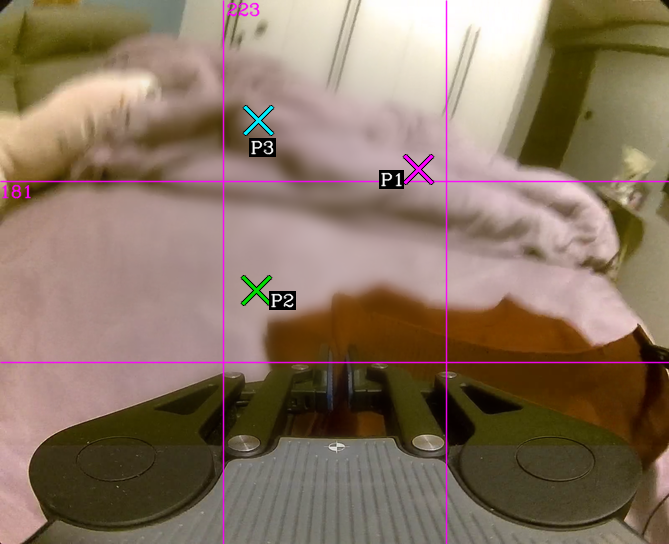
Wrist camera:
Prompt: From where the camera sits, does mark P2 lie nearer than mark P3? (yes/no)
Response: yes

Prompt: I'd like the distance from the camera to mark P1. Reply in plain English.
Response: The camera is 566 millimetres from mark P1.

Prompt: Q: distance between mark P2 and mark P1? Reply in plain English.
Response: It's about 399 millimetres.

